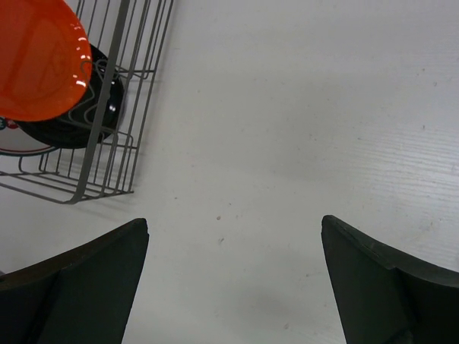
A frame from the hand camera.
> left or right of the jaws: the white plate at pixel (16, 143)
Left.
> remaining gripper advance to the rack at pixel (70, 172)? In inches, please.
9.8 inches.
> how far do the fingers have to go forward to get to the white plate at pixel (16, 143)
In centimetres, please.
22.6 centimetres.
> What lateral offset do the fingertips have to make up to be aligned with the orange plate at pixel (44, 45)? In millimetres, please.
Left 230 millimetres.
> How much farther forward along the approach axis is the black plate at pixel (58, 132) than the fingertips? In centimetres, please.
22.4 centimetres.
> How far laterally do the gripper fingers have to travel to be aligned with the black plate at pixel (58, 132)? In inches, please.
Left 9.4 inches.
